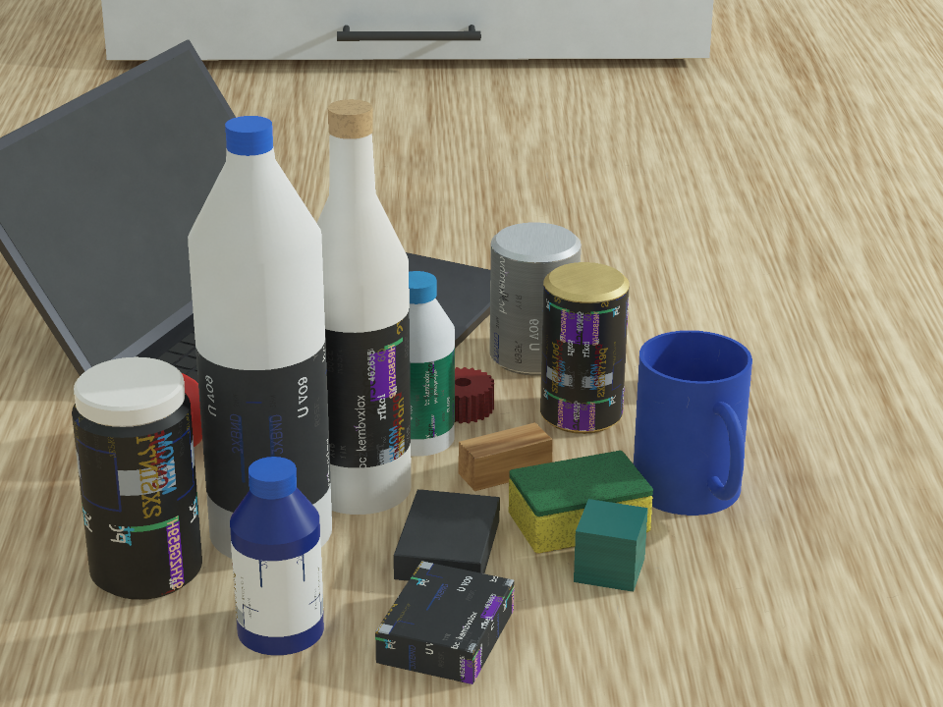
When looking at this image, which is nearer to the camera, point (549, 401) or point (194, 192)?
point (549, 401)

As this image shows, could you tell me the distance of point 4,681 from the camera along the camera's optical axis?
1.166 m

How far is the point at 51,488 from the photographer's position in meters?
1.368

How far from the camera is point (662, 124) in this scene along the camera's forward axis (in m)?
2.041

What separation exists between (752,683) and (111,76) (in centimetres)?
128.9

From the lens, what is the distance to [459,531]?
1.281 meters

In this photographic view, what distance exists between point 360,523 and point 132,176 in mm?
441

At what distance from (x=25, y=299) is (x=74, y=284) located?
0.166 m

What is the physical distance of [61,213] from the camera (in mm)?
1515

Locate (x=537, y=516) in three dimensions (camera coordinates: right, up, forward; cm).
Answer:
(4.6, -11.4, 128.1)

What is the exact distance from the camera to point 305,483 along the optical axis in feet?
4.148

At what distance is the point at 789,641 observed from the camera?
120.8 cm

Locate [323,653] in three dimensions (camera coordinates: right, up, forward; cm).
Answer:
(-9.6, -19.6, 119.4)

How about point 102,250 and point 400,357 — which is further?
point 102,250

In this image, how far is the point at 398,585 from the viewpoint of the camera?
4.137 ft

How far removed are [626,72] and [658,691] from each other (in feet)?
3.844

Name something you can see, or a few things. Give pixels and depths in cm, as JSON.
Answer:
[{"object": "sponge", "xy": [567, 493], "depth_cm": 129.6}, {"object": "block", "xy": [502, 455], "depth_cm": 136.4}]

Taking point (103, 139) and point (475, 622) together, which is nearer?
point (475, 622)
